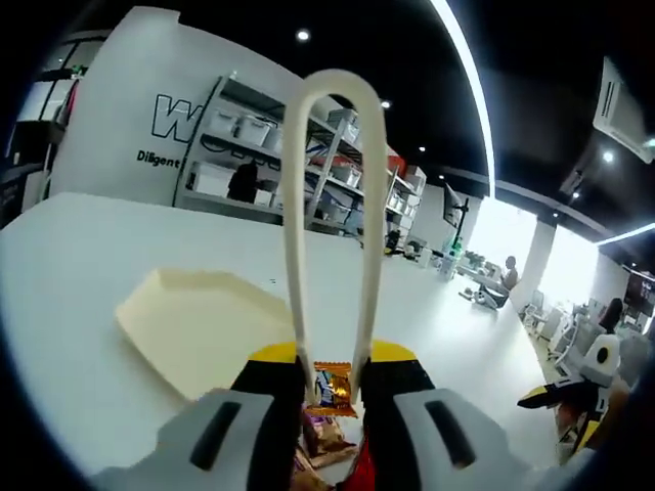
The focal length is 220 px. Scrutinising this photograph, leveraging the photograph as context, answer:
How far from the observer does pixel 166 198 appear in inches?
71.53

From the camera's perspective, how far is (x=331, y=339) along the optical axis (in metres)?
0.283

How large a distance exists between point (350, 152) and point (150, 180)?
2621 mm

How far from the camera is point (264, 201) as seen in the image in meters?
2.385

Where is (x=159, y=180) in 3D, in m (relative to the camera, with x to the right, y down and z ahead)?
(-1.830, -0.694, 1.673)

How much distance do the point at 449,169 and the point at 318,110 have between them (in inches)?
137.26

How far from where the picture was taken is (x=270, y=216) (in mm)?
2773

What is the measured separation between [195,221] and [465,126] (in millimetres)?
3779

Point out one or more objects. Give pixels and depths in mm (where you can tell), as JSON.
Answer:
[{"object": "small orange-wrapped snack", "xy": [333, 389]}, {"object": "cream container", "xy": [200, 327], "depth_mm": 195}]

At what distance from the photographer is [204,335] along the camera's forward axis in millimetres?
188

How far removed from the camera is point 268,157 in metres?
2.169

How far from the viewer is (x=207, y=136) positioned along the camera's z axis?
155.0 cm

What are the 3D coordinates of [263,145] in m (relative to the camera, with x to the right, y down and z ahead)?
(-0.672, -0.985, 1.893)

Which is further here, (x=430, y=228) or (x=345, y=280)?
(x=430, y=228)

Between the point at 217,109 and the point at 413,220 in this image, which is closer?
the point at 217,109

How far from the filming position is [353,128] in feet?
8.270

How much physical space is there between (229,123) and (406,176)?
410.6 centimetres

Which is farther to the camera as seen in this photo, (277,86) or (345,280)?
(277,86)
